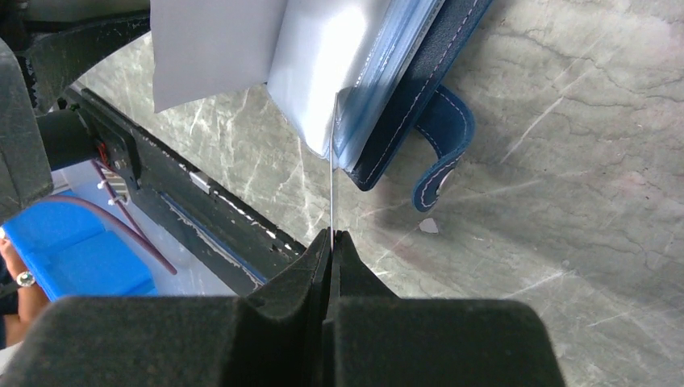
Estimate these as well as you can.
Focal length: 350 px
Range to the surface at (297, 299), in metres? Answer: Roughly 0.075 m.
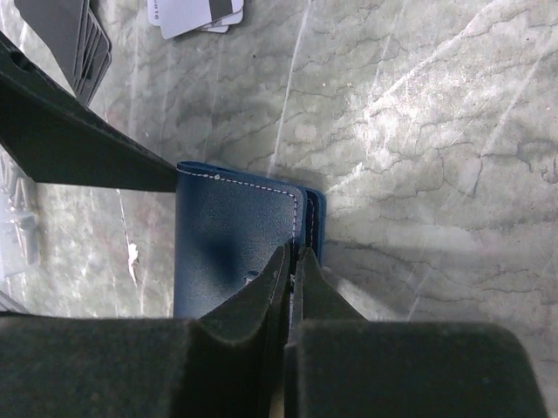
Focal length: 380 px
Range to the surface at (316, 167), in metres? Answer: Roughly 0.144 m.
